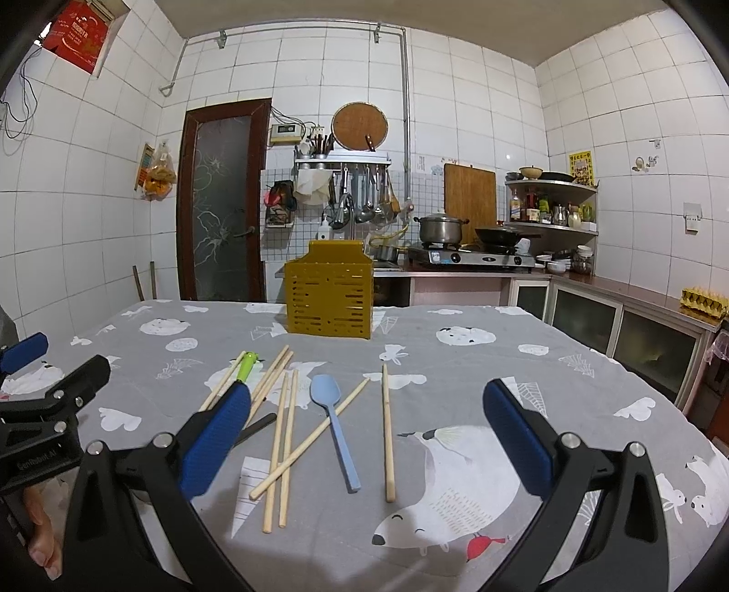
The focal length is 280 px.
> If you measured straight from the surface at (567, 227) to the surface at (243, 515) with a ruler, what would you get?
A: 88.3 cm
B: 136.9 cm
C: 56.9 cm
D: 212.4 cm
D
> If you measured straight from the surface at (421, 73) to the surface at (274, 390) with a ruler, what would you get?
A: 223.8 cm
B: 111.2 cm
A
> If you measured straight from the surface at (243, 136) to the surface at (463, 388) with a ruler, what would you get?
A: 192.4 cm
B: 103.2 cm
A
> Which is at less depth: the surface at (274, 390) or the surface at (421, 73)?
A: the surface at (274, 390)
B: the surface at (421, 73)
A
